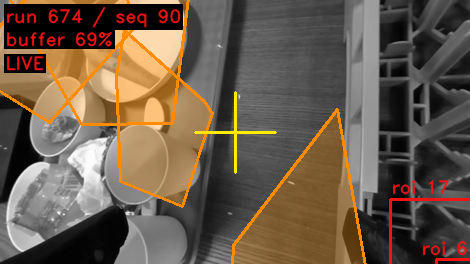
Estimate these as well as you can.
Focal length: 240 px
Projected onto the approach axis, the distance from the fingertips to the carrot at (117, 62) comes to 278 millimetres.
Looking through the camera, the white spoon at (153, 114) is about 325 millimetres away.
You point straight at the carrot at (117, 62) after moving 168 millimetres to the left and 20 millimetres up.
